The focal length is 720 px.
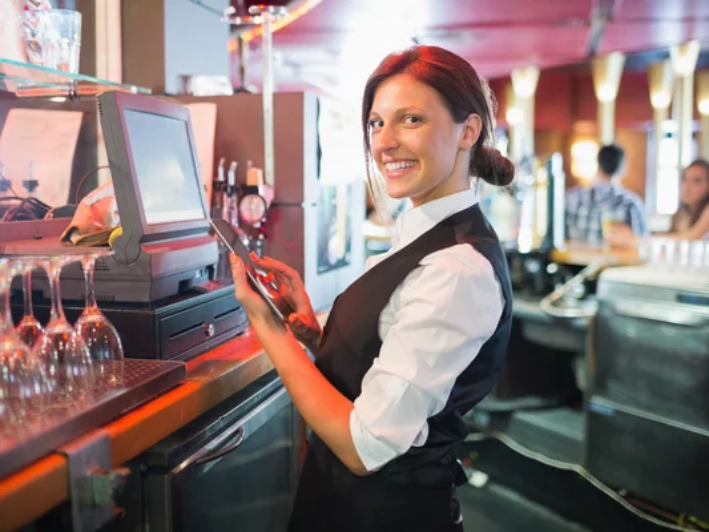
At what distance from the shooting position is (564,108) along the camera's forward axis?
35.7ft

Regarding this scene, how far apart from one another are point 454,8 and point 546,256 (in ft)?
8.78

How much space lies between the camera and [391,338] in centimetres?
116

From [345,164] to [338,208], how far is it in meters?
0.19

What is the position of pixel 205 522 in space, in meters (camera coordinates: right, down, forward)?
(-0.30, 0.52, 1.45)

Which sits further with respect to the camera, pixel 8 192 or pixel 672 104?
pixel 672 104

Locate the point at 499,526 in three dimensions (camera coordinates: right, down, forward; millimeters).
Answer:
(623, 1117, 3081)

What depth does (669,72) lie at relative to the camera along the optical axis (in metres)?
9.31

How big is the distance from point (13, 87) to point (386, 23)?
493 cm

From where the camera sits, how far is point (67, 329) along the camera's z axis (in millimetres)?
1208

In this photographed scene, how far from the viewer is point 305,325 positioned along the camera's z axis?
5.08 feet

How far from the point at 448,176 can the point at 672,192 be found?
32.2 ft

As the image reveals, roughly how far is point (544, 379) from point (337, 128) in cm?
238

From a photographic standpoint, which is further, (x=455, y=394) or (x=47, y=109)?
(x=47, y=109)

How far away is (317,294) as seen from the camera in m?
2.48

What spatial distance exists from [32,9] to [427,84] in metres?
1.11

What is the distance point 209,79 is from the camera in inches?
98.4

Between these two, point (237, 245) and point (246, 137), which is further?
point (246, 137)

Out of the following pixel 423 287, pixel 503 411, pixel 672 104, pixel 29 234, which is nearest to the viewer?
pixel 423 287

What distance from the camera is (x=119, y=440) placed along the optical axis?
3.73 ft

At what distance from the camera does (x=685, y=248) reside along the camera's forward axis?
336 centimetres

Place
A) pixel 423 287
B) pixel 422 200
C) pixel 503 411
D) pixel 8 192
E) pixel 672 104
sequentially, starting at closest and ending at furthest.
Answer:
1. pixel 423 287
2. pixel 422 200
3. pixel 8 192
4. pixel 503 411
5. pixel 672 104

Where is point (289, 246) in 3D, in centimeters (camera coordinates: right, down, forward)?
(-22, -6, 239)
